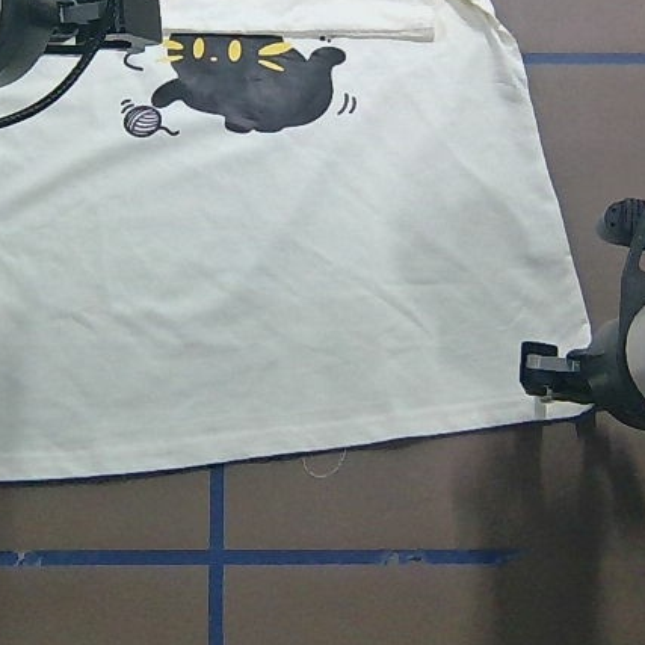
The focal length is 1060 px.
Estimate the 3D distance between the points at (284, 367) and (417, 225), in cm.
15.7
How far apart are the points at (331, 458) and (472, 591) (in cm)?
13.4
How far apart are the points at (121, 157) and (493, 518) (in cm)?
39.8
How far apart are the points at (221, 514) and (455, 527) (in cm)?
17.0
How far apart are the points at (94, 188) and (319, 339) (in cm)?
21.8
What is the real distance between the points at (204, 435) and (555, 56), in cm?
43.4
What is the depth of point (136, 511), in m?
0.765
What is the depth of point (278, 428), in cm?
78.6
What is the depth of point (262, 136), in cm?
86.9
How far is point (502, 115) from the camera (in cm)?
87.9
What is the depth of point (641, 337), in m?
0.590
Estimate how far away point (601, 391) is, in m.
0.648
